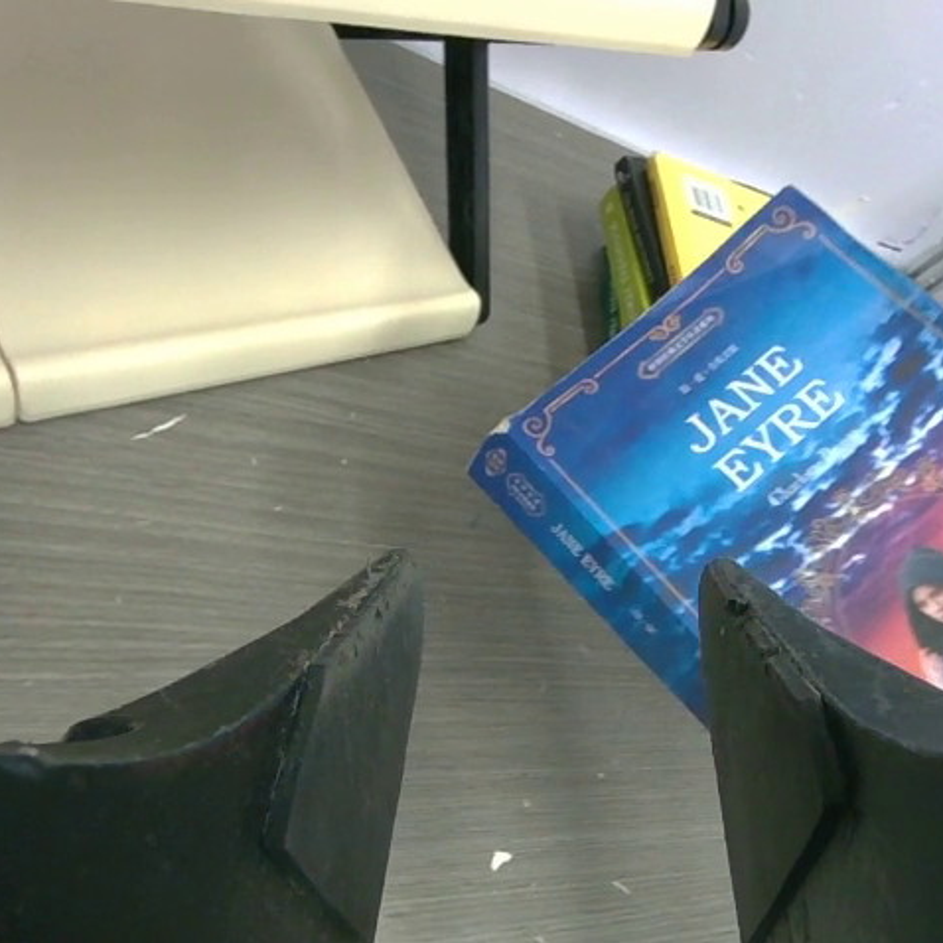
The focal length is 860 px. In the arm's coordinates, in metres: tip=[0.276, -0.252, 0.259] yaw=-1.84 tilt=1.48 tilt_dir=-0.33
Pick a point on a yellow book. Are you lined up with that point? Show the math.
Yellow book: pixel (703, 202)
Spot straight below the gripper: (205, 825)
Offset right in the image ~ 0.176 m
Offset up in the image ~ 0.351 m
Image right, in the arm's axes = (cos(yaw), sin(yaw)) = (cos(-1.84), sin(-1.84)) = (-0.266, -0.964)
Image up, in the arm's axes = (-sin(yaw), cos(yaw)) = (0.964, -0.266)
Move = offset right * image right + offset up * image up = 0.176 * (-0.266, -0.964) + 0.351 * (0.964, -0.266) = (0.292, -0.263) m
Target = tip + move = (0.276, -0.252) + (0.292, -0.263) = (0.568, -0.515) m
Length of the move = sqrt(0.292**2 + (-0.263)**2) = 0.393 m
Lined up (within 0.02 m)? 0.393 >= 0.02, so no
